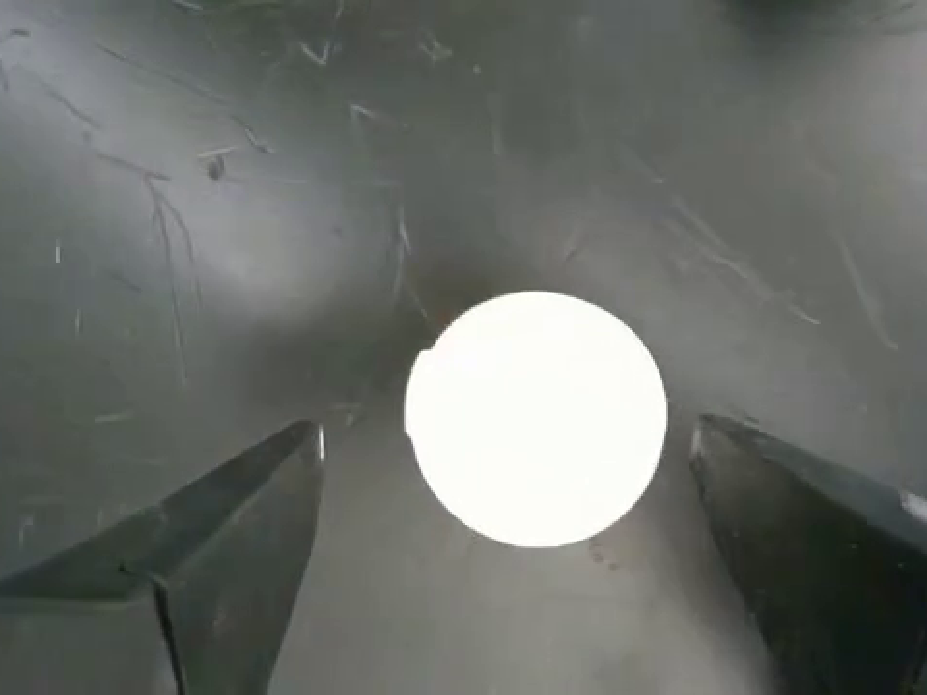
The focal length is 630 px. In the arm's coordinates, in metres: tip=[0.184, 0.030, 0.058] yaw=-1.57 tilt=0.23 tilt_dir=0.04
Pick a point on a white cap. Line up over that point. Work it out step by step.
White cap: pixel (537, 419)
Going straight down, the gripper lands at: (519, 445)
Error right in the picture ≈ 0.003 m
Error up in the picture ≈ 0.005 m
Picture right, in the arm's axes = (cos(yaw), sin(yaw)) = (cos(-1.57), sin(-1.57)) = (0.001, -1.000)
Picture up, in the arm's axes = (-sin(yaw), cos(yaw)) = (1.000, 0.001)
Move = error right * picture right + error up * picture up = 0.003 * (0.001, -1.000) + 0.005 * (1.000, 0.001) = (0.005, -0.003) m
Target = tip + move = (0.184, 0.030) + (0.005, -0.003) = (0.189, 0.027) m
Distance to move = sqrt(0.005^2 + (-0.003)^2) = 0.006 m
Already lined up (within 0.02 m)? 0.006 < 0.02, so yes
